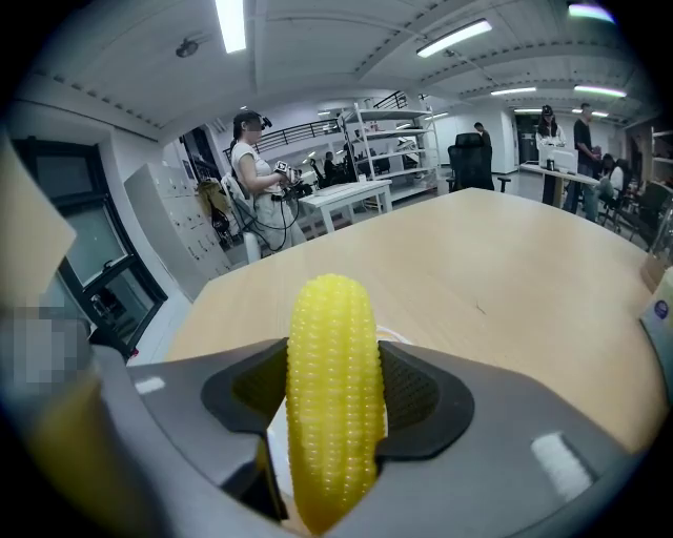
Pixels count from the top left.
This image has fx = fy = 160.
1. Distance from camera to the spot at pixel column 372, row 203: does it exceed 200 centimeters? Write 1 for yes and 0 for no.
1
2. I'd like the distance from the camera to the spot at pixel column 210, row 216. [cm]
238.6 centimeters.
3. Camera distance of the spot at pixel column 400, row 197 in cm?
293.3 centimeters.
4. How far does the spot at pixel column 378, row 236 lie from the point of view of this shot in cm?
33.7 centimeters.
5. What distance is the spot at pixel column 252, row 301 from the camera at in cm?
26.0 centimeters.
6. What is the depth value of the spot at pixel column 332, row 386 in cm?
6.8 centimeters.
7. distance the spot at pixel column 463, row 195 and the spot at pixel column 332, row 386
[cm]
62.5 centimeters.
